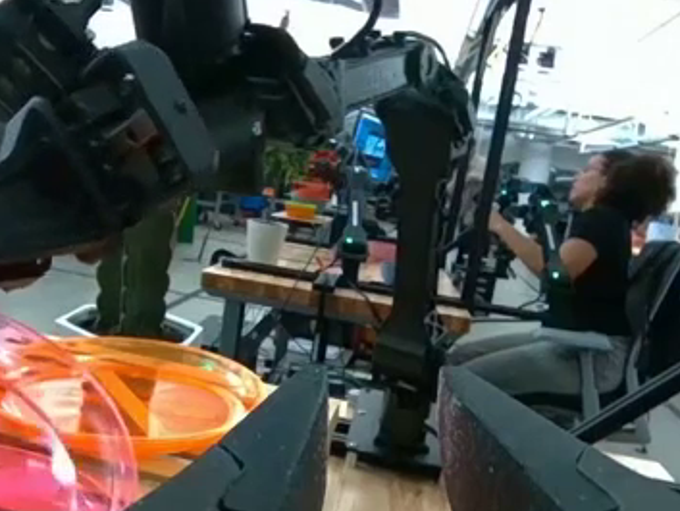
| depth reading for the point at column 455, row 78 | 23.2 inches. |
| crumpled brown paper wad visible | False. |
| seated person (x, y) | column 582, row 282 |
